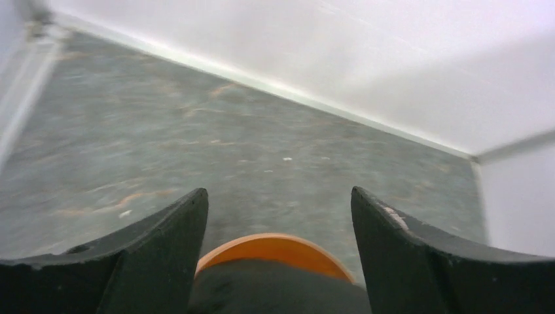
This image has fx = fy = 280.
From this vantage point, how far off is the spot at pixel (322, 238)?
~23.3 inches
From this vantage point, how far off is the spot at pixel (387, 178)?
~28.1 inches
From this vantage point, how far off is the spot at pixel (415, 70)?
~23.2 inches
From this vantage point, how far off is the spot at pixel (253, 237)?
~11.6 inches
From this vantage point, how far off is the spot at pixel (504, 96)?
~24.9 inches
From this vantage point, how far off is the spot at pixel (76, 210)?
~17.3 inches
